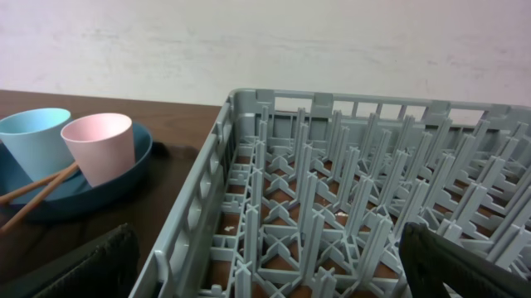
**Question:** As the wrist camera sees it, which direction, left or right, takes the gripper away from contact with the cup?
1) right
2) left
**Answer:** 1)

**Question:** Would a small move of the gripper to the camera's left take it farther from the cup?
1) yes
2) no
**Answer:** 2)

